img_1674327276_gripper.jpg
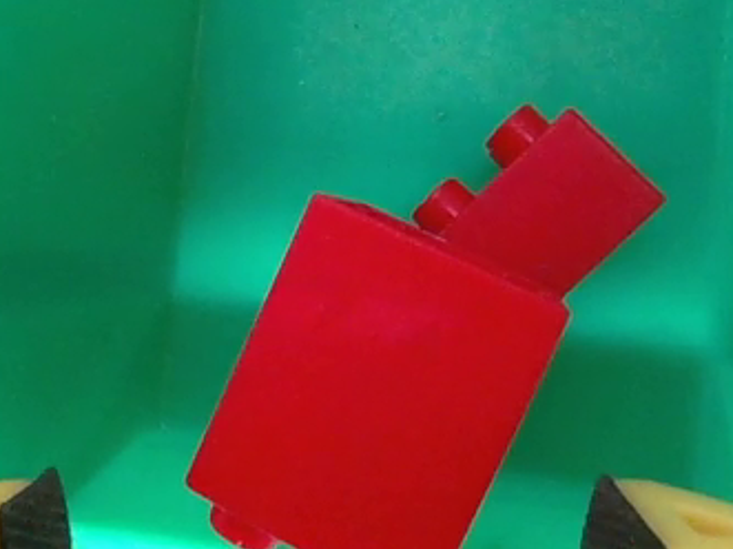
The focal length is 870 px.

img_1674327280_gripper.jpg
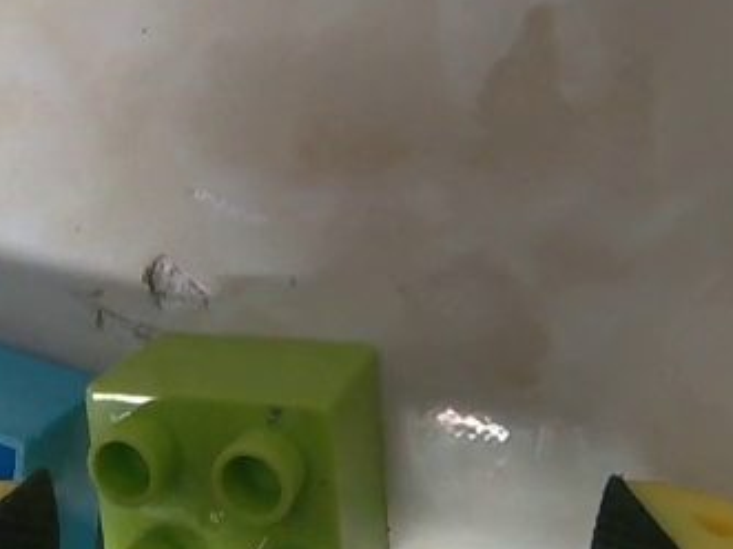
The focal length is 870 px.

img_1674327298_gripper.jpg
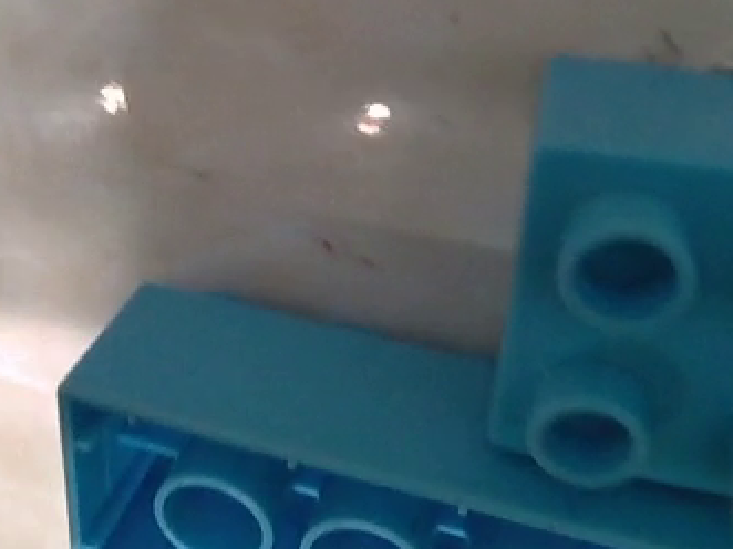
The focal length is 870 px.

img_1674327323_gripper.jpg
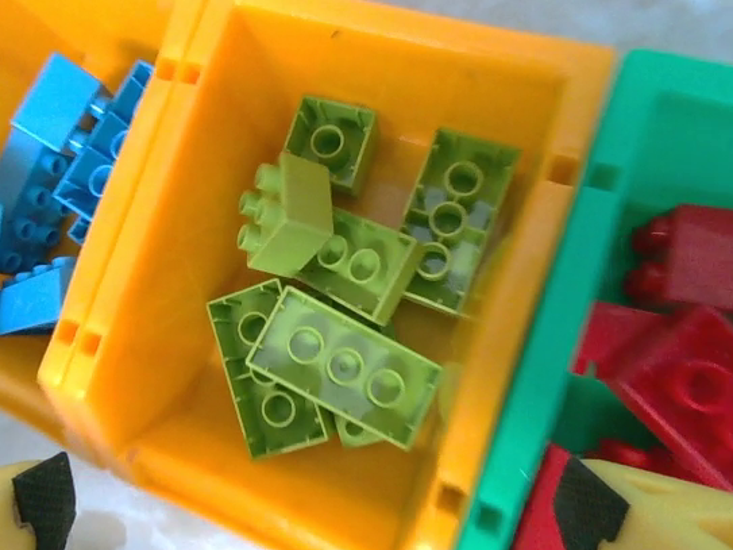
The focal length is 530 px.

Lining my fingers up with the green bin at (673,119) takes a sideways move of 97 millimeters right.
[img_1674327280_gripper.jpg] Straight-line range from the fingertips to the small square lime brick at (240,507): 11 millimeters.
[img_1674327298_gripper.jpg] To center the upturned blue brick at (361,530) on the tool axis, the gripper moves 4 millimeters right and 2 millimeters down.
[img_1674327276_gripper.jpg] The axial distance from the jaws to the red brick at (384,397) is 13 millimeters.
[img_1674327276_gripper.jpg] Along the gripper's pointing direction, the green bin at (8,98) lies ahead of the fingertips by 37 millimeters.
